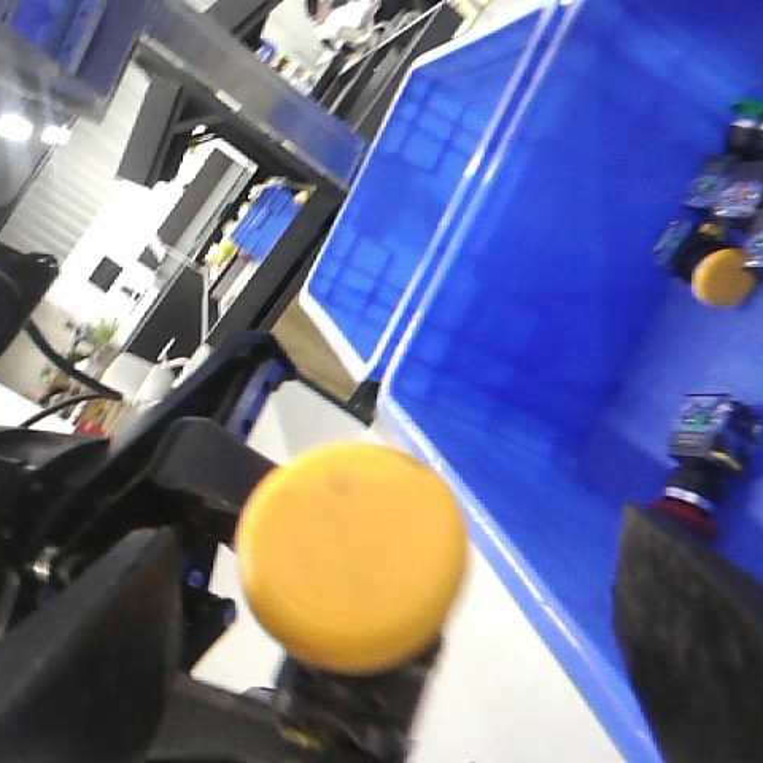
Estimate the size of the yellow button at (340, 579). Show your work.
Physical size ~ 3.5 cm
Opposite edges: (313, 663), (385, 447)
Apparent size = sqrt((385 - 313)**2 + (663 - 447)**2) = 228 px
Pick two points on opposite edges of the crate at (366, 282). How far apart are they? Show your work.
Physical size ~ 31.9 cm
Opposite edges: (335, 349), (486, 30)
Apparent size = sqrt((486 - 335)**2 + (349 - 30)**2) = 353 px
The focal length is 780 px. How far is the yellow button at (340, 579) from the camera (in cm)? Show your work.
Depth = focal length * physical size / apparent size = 780 * 3.5 / 228 = 12.0 cm
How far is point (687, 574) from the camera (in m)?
0.094
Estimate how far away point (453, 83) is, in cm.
89.8
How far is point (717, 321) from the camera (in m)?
0.517
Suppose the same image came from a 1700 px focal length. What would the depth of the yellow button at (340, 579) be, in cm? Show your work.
Depth = focal length * physical size / apparent size = 1700 * 3.5 / 228 = 26.1 cm
